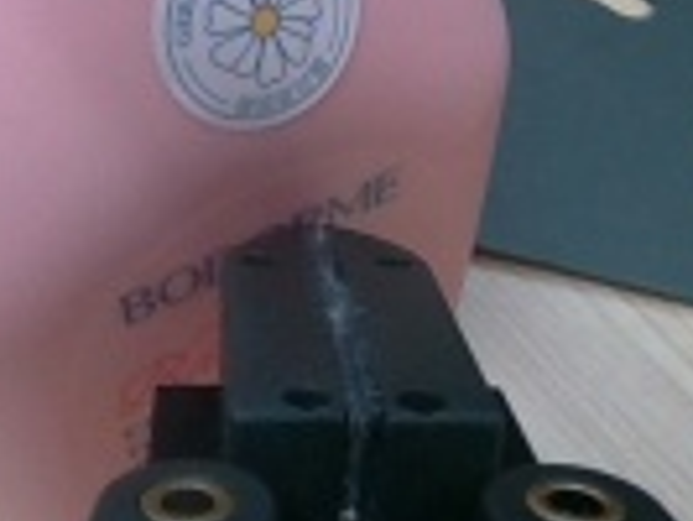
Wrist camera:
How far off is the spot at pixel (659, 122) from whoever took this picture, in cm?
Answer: approximately 19.5cm
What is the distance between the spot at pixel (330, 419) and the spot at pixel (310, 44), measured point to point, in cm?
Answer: approximately 3.3cm
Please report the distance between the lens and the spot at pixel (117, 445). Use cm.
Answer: approximately 11.4cm
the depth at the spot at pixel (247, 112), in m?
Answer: approximately 0.095m
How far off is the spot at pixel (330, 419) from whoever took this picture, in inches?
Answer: approximately 3.0in
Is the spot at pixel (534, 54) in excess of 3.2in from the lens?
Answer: yes
